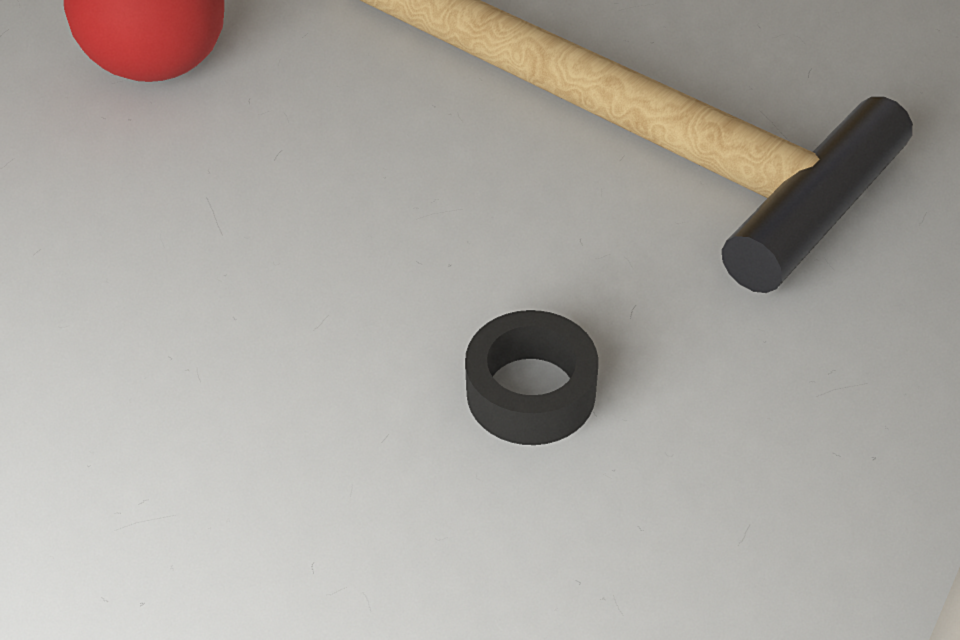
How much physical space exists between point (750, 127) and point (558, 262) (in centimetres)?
10.1

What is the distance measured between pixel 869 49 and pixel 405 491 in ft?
1.083

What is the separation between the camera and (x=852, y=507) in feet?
1.298

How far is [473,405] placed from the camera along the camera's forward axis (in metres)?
0.419

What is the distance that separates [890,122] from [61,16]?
0.409 meters

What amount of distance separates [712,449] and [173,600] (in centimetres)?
19.0

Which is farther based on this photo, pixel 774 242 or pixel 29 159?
pixel 29 159

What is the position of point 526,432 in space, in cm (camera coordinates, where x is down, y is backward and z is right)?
(4.0, -41.0, 1.6)

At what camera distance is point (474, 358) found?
16.45 inches

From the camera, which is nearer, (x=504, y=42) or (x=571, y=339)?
(x=571, y=339)

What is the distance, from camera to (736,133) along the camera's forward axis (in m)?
0.488

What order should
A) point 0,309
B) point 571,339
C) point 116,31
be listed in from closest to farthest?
point 571,339, point 0,309, point 116,31

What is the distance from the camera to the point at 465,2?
0.555 m

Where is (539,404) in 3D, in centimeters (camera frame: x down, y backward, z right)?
(2.9, -40.4, 2.1)

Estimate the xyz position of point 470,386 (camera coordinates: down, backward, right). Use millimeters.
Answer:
(24, -413, -3)

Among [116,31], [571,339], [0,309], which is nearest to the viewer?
[571,339]

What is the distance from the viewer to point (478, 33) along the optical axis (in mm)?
547

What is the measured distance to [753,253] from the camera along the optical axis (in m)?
0.449

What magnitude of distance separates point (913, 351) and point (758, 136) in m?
0.110

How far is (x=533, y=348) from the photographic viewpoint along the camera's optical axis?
0.437m

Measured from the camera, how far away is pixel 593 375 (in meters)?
0.412

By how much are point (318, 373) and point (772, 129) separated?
0.238 m

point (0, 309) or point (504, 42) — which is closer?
point (0, 309)
